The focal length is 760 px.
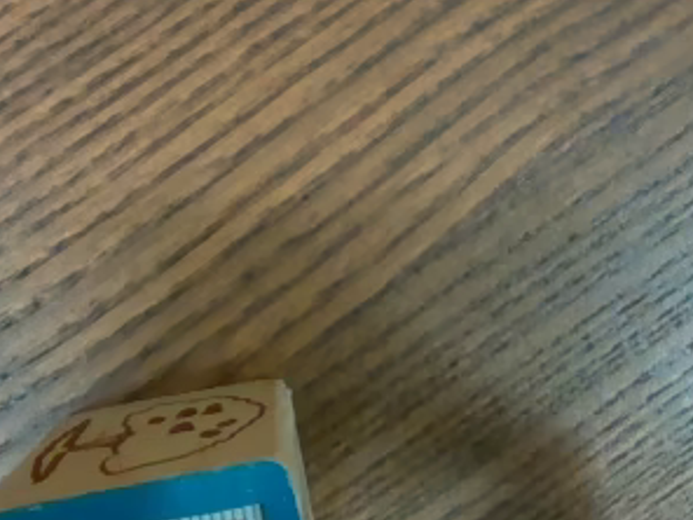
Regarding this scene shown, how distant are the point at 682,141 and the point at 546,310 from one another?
29mm

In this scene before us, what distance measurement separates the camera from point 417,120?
0.10m

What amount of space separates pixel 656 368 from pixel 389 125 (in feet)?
0.16

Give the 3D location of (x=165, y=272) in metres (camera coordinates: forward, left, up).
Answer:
(0.097, 0.023, -0.002)

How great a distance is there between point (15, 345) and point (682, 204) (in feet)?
0.29

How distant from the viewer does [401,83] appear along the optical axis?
0.10 meters

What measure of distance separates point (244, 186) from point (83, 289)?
24mm

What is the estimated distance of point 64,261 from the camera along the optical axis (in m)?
0.10

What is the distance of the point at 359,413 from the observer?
0.10m

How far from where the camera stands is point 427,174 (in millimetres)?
98

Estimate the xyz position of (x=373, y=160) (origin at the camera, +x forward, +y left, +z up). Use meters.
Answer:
(0.098, -0.004, 0.013)

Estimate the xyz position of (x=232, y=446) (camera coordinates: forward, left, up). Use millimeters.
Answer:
(74, 11, -18)

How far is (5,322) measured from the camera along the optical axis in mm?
96

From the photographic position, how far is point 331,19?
0.10 metres

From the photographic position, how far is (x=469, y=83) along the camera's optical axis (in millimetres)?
98

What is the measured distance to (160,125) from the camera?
0.312 feet

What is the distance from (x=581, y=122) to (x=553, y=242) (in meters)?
0.02
